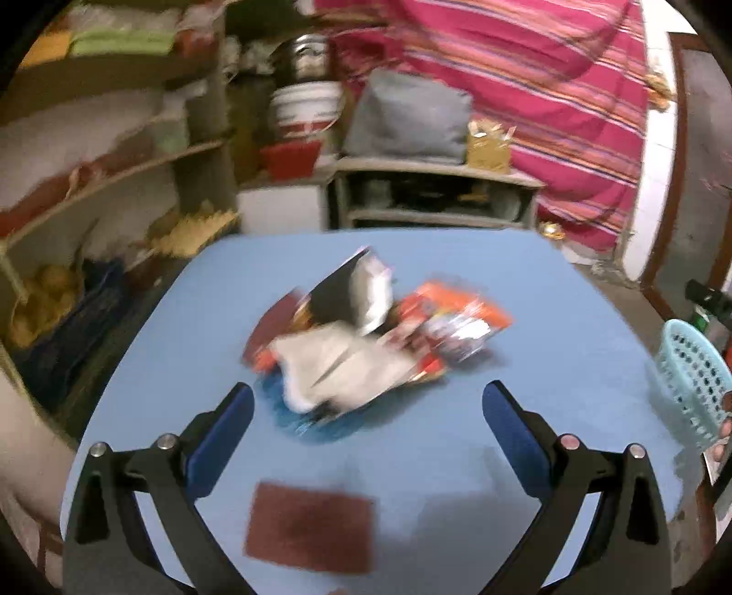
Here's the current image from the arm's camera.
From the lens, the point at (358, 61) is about 94.2 centimetres away.
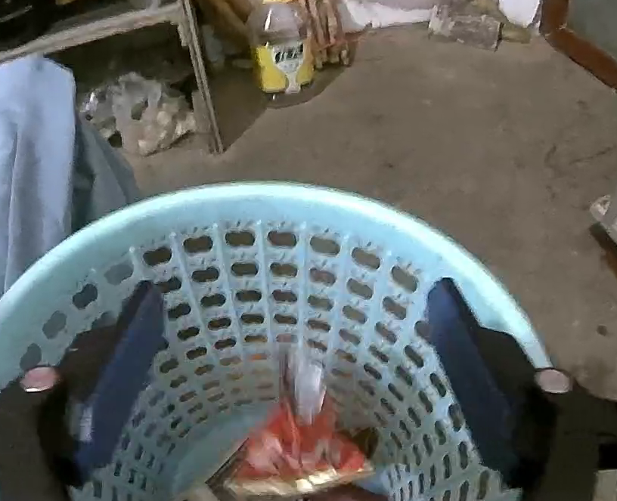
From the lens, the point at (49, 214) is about 31.0 centimetres away.
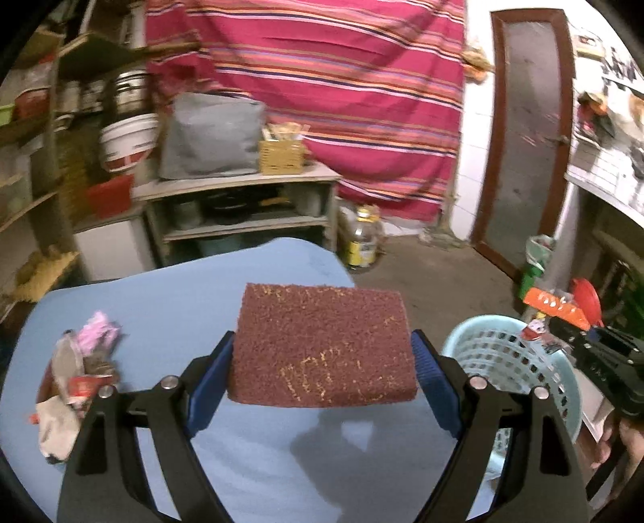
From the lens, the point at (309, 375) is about 9.1 centimetres away.
